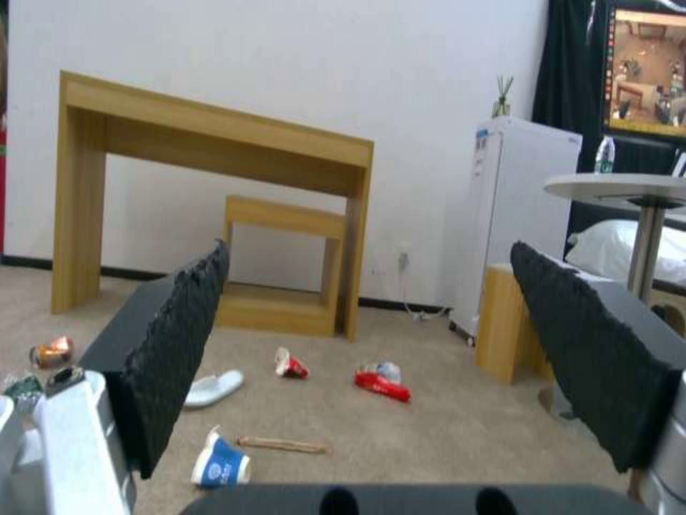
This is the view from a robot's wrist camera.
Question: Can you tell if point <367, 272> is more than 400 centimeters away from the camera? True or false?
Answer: false

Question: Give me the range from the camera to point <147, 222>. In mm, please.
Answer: 2039 millimeters

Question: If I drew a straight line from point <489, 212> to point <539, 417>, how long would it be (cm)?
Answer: 86.5 centimeters

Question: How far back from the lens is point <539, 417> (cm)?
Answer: 133.8 centimeters

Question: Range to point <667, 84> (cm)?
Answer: 108.5 centimeters

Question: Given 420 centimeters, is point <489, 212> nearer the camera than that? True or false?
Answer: true

